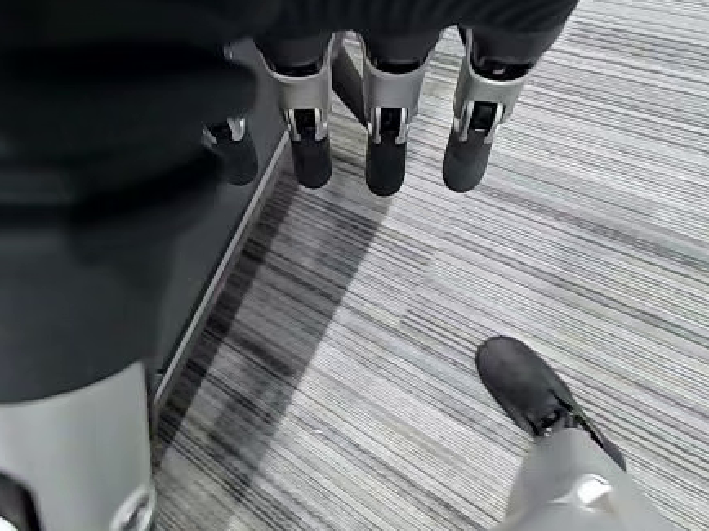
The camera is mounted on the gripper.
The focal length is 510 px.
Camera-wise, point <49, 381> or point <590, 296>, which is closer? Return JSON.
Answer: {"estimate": "point <49, 381>"}
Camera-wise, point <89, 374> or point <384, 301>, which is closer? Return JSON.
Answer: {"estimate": "point <89, 374>"}
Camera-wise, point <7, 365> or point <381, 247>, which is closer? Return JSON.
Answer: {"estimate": "point <7, 365>"}
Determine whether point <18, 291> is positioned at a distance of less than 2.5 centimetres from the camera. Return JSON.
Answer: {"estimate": false}
